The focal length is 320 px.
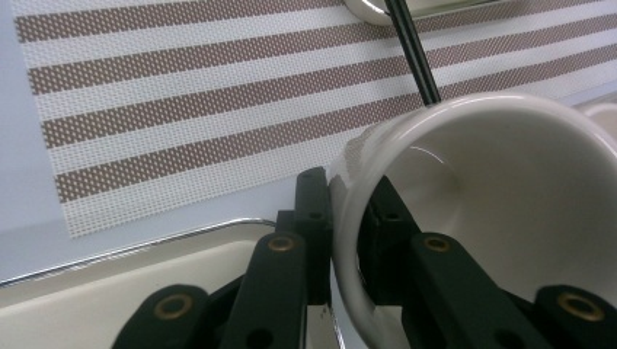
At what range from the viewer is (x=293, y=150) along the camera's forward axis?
0.153 m

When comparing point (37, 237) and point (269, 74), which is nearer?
point (37, 237)

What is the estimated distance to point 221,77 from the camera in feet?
0.488

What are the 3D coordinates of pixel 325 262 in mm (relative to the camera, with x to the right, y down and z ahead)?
(4, 22, 79)

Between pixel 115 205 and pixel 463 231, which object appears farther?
pixel 463 231

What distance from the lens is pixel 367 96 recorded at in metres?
0.169

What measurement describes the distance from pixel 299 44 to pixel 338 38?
0.023 metres

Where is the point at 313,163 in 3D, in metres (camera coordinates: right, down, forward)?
(0.002, -0.005, 0.155)

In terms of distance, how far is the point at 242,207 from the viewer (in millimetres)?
143

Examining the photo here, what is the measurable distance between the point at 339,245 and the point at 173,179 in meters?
0.089

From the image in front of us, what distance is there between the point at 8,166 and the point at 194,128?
0.070m

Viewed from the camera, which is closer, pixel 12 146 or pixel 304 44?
pixel 12 146

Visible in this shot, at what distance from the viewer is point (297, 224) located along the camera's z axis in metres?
0.078

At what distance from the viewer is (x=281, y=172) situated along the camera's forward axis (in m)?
0.150

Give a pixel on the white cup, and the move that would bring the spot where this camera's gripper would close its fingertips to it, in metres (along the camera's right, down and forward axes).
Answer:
[502,195], offset (0.077, 0.002, 0.026)

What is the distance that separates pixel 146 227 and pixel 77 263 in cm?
2.7

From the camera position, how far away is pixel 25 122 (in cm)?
12.5

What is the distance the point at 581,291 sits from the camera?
6.1 centimetres
